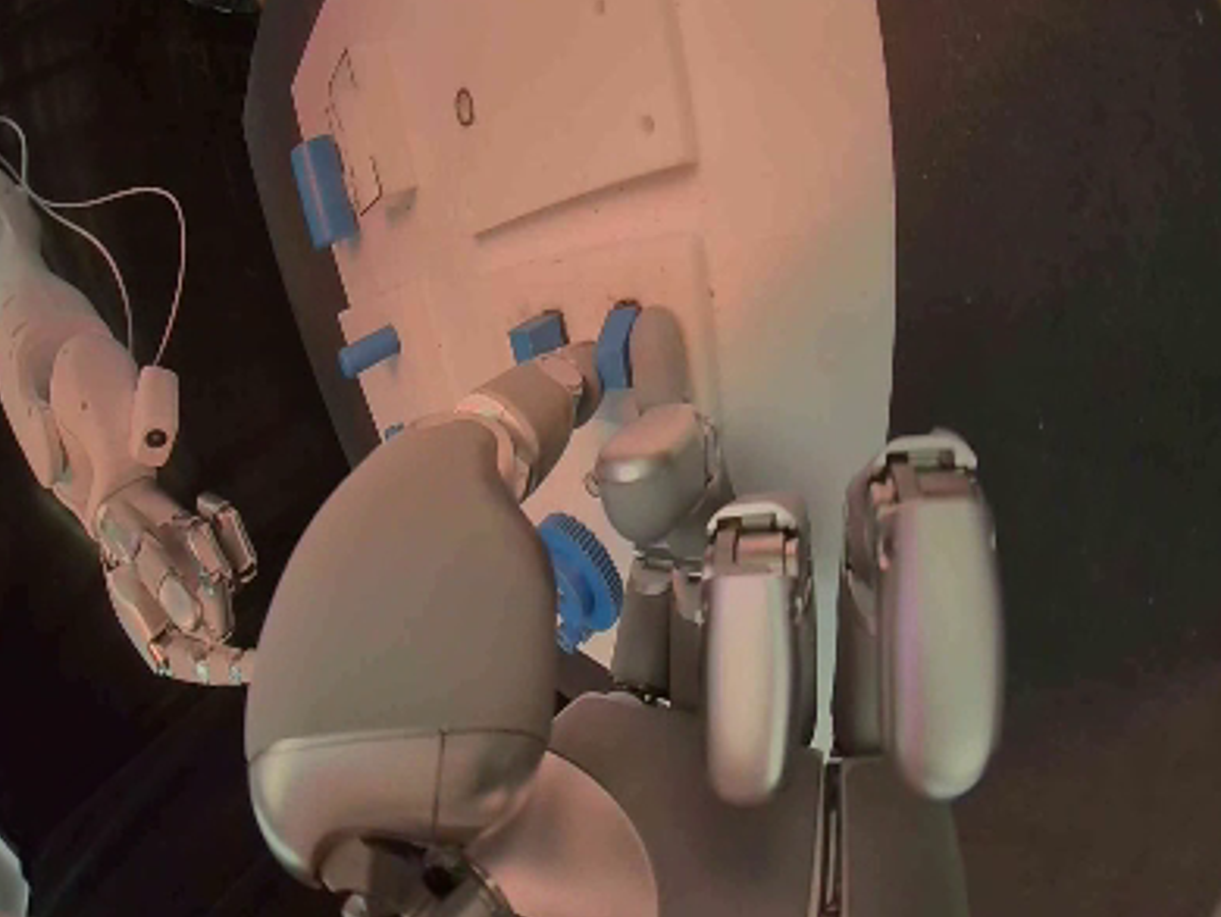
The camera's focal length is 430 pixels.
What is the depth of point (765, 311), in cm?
11.0
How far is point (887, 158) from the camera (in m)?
0.07
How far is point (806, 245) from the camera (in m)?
0.10
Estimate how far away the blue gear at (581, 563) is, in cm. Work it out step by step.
True size ≈ 5.8 cm
Opposite edges: (574, 520), (593, 634)
Size in the image = √((593 − 574)² + (634 − 520)²) = 116 px
Distance = focal length × true size / size in the image = 430 × 5.8 / 116 = 21.5 cm
